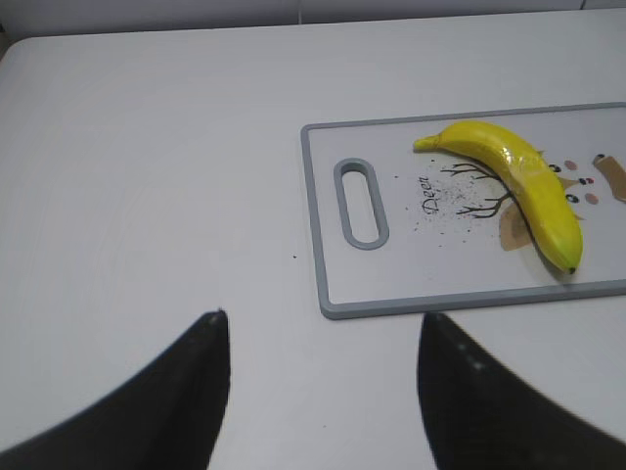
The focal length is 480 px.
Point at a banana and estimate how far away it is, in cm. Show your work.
Location: (485, 142)
Edge pixels: (447, 127), (581, 237)
Span in the image = √((581 - 447)² + (237 - 127)²) = 173 px
Actual span ≈ 16.0 cm
Depth = focal length · actual span / span in the image = 480 · 16.0 / 173 = 44.4 cm
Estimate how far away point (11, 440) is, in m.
0.32
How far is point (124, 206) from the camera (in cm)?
45.1
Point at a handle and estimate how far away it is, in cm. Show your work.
Location: (346, 165)
Edge pixels: (339, 209), (381, 199)
Span in the image = √((381 - 339)² + (209 - 199)²) = 43 px
Actual span ≈ 4.0 cm
Depth = focal length · actual span / span in the image = 480 · 4.0 / 43 = 44.7 cm
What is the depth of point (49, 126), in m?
0.52
